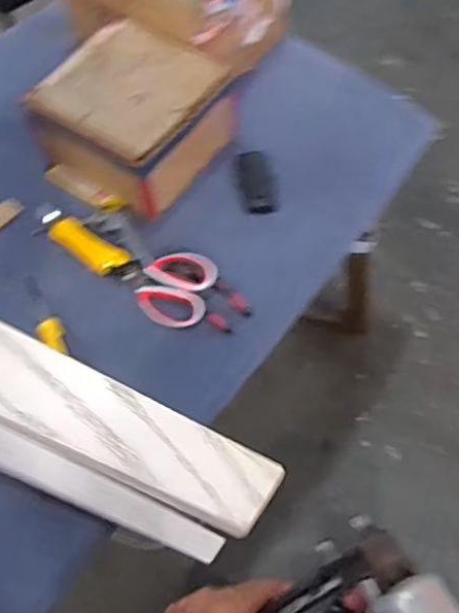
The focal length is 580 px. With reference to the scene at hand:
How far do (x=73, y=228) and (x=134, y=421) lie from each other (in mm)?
662

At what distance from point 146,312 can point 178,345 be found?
0.211 feet

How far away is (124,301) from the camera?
0.803 meters

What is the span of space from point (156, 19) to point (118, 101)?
0.507ft

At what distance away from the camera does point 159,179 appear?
880 millimetres

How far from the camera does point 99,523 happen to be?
71.1cm

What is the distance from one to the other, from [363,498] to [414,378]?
356mm

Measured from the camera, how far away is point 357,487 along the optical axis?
142.5 centimetres

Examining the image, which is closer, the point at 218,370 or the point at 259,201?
the point at 218,370

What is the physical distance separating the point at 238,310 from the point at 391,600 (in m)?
0.493

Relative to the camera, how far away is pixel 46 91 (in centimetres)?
82.0

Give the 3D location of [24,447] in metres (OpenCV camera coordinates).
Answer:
(-0.229, 0.158, 0.661)

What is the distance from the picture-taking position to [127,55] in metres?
0.859

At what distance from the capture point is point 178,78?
842 millimetres

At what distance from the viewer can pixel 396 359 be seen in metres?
1.581

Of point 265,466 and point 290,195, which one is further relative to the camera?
point 290,195

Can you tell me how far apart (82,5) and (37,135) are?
0.821ft

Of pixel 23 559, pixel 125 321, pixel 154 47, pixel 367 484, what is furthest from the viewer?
pixel 367 484

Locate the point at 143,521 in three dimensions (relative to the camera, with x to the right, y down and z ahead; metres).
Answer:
(-0.096, 0.245, 0.666)

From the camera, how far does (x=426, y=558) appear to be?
132.7 cm

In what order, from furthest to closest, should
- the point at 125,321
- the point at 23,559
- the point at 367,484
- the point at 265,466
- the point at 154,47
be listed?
the point at 367,484 → the point at 154,47 → the point at 125,321 → the point at 23,559 → the point at 265,466

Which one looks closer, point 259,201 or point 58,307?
point 58,307

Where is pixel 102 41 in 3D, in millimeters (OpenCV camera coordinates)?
(-190, -403, 879)
